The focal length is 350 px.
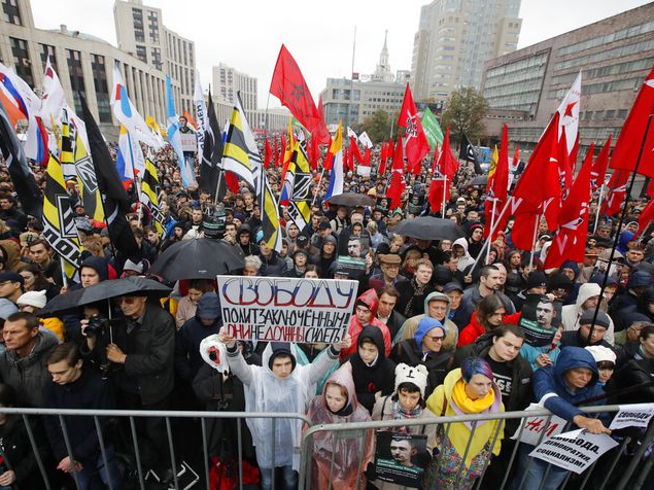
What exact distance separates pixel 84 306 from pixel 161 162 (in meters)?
22.9

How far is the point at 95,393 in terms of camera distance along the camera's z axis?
269cm

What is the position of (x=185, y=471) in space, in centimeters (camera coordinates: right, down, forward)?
(-133, 213, 326)

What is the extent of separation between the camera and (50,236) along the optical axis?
4.22 meters

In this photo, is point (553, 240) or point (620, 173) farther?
point (620, 173)

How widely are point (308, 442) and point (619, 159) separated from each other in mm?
4048

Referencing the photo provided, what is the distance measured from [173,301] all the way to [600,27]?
203 feet

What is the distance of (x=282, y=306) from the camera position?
93.9 inches

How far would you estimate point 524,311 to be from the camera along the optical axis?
3.46 metres

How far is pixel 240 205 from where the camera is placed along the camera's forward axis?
1005cm

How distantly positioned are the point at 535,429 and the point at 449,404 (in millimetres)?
706

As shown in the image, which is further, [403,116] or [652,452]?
[403,116]

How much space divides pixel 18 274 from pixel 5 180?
473 inches

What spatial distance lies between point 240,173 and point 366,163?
14359 mm

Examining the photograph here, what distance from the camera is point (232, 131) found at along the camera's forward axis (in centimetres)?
521

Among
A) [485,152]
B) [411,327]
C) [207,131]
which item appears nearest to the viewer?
[411,327]

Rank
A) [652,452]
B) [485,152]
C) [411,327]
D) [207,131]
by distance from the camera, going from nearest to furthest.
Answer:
[652,452]
[411,327]
[207,131]
[485,152]

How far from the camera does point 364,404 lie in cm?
310

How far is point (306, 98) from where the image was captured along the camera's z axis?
714cm

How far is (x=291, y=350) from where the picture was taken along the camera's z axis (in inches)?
116

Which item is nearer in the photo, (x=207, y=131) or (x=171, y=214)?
(x=207, y=131)

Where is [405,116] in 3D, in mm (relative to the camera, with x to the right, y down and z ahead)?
(2019, -3335, 9303)

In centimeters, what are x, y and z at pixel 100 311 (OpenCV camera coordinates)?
(-205, 60, 311)
